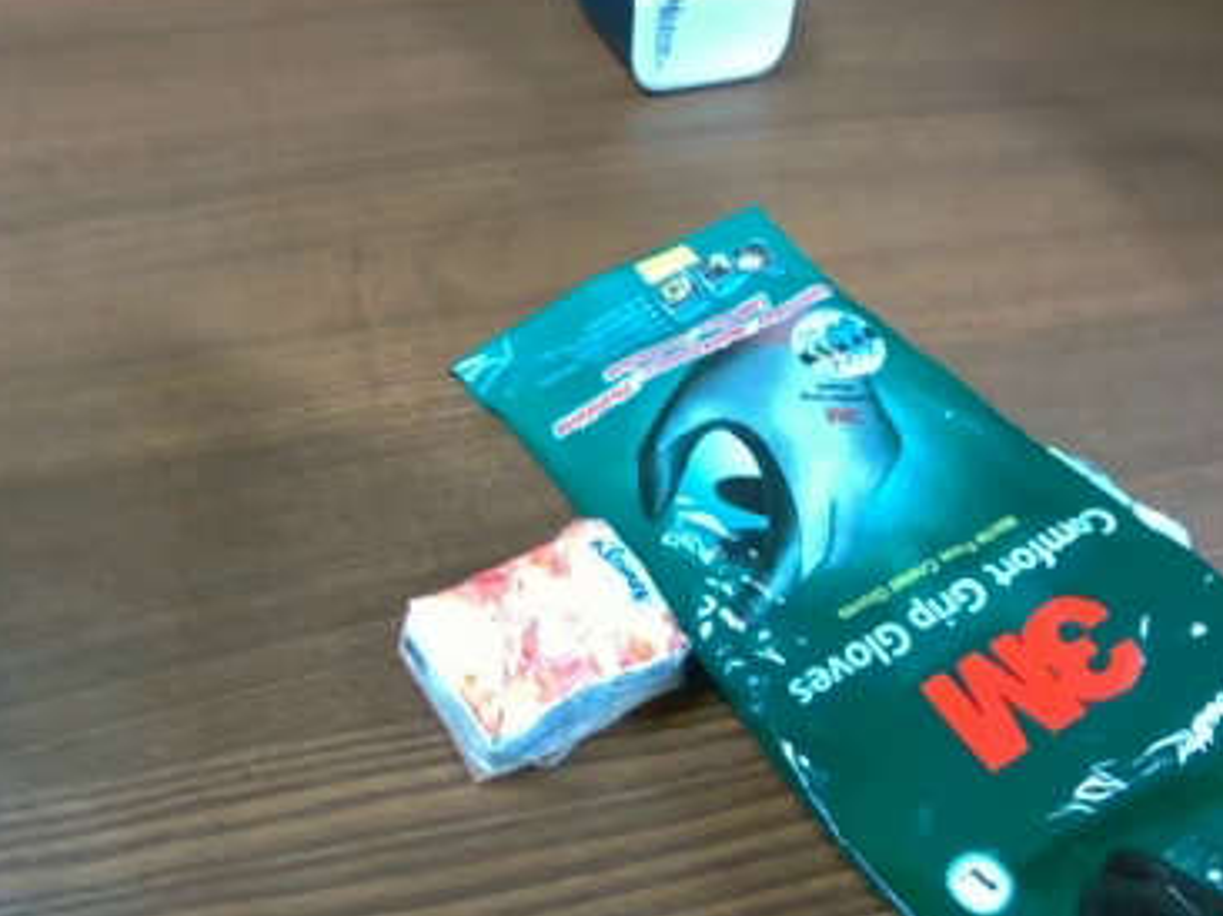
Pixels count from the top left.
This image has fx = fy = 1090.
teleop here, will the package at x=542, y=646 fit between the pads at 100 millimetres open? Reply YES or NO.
YES

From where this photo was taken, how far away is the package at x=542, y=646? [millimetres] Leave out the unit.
306

